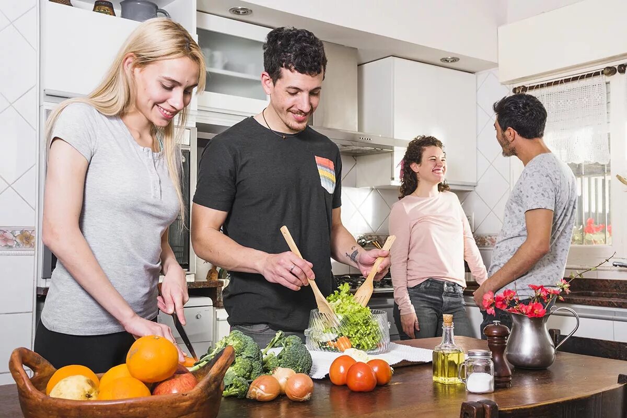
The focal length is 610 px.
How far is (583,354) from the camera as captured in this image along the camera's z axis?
5.53 ft

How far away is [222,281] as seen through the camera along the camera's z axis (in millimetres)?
2883

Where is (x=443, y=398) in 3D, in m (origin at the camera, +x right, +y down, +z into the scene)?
(0.24, 0.35, 1.14)

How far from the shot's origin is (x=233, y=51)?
3.22 meters

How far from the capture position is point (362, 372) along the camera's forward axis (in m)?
1.16

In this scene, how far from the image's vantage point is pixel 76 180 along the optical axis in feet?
4.13

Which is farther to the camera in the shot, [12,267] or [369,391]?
[12,267]

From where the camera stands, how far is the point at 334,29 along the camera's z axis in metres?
3.42

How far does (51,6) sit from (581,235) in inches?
123

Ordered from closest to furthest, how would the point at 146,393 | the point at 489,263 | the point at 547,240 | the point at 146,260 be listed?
the point at 146,393 < the point at 146,260 < the point at 547,240 < the point at 489,263

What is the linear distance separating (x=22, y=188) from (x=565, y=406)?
7.16ft

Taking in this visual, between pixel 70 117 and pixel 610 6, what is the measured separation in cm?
321

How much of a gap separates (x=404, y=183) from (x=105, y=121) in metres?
2.07

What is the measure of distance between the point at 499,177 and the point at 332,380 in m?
3.19

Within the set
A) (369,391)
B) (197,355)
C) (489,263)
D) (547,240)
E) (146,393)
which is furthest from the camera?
(489,263)

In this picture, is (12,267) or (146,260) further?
(12,267)

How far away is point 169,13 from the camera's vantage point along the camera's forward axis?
3074mm

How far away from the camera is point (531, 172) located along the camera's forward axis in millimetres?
2299

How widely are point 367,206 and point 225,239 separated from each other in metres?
2.60

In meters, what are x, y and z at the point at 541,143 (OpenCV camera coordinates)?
(0.90, -0.26, 2.41)

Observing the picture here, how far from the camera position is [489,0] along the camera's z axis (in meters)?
4.11

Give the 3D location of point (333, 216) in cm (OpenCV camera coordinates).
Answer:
(6, 2, 192)
